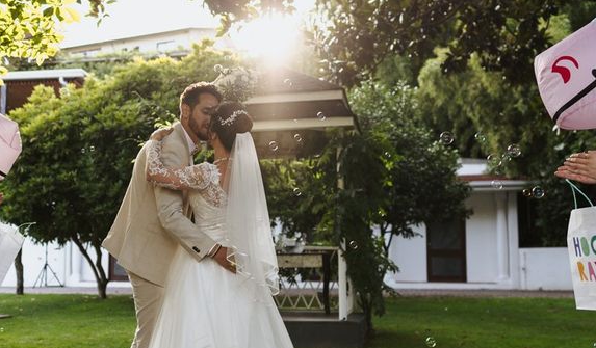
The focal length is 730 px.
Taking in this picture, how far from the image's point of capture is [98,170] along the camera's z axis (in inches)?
541

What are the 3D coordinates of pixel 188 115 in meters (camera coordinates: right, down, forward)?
(-0.70, -0.37, 4.60)

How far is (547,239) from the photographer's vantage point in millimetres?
22423

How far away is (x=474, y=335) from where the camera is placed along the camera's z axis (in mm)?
10556

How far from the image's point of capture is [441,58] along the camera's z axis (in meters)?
17.3

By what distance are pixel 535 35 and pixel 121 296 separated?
41.4 ft

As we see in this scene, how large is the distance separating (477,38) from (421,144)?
9.40 metres

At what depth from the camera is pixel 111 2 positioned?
6032 mm

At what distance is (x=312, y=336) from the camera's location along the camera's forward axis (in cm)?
871

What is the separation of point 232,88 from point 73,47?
42.6 meters

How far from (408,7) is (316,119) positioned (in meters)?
1.65

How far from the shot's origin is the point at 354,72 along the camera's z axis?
8.24m

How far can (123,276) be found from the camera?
22.9 meters

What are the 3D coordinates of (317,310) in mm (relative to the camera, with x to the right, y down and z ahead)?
(270, 1914, 10304)

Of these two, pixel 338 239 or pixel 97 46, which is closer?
pixel 338 239

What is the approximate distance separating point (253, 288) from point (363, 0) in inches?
187

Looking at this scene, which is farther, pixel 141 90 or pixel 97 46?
pixel 97 46

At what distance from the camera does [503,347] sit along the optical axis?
368 inches

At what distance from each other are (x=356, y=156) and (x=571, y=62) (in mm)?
5676

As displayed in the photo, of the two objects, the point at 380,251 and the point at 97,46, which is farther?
the point at 97,46

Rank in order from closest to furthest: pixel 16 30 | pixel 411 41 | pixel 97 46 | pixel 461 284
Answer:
pixel 16 30 < pixel 411 41 < pixel 461 284 < pixel 97 46

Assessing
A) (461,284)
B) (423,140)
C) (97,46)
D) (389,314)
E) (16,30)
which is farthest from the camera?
(97,46)

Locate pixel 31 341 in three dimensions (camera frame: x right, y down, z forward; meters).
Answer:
(-3.50, 2.21, 9.34)
